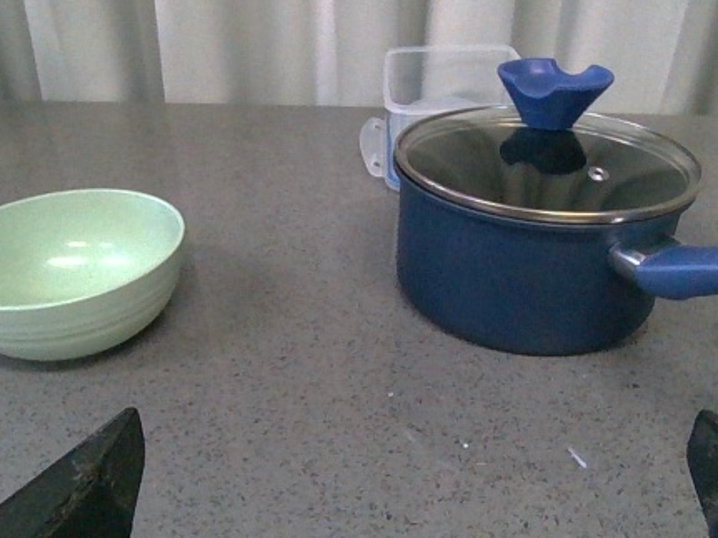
Prompt: What's the 3D distance the spot at (157, 485) to the spot at (330, 39)? Round it.
Response: 58 cm

Prompt: What is the true 3D distance from the spot at (227, 54) to the spot at (280, 69)? Round it.
Response: 6 cm

Prompt: When you look at this photo, can you tell me which of the two, the spot at (227, 54) or the spot at (157, 485), is positioned farther away from the camera that took it?
Response: the spot at (227, 54)

Prompt: Need depth of the spot at (280, 69) from the camera. Round it.
Response: 78 cm

Prompt: Estimate how far from the lens the spot at (505, 373) is. Round it.
Response: 36 cm

